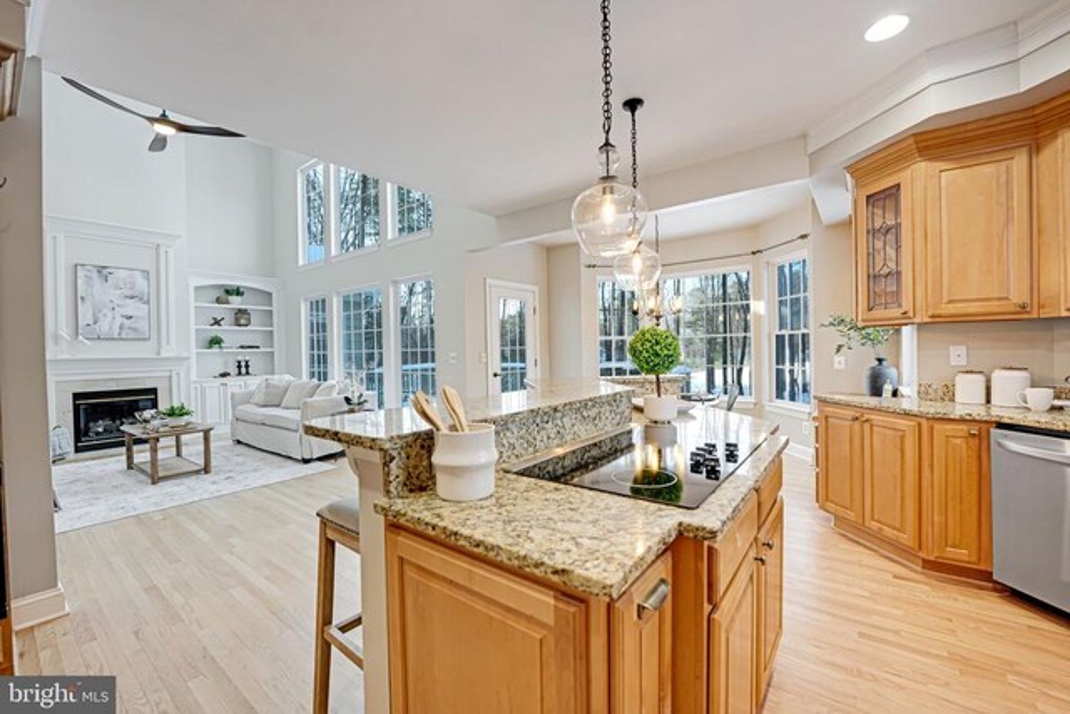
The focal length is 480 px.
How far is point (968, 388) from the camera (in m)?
2.658
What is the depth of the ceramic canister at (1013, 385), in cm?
254.5
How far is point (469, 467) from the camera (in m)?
1.087
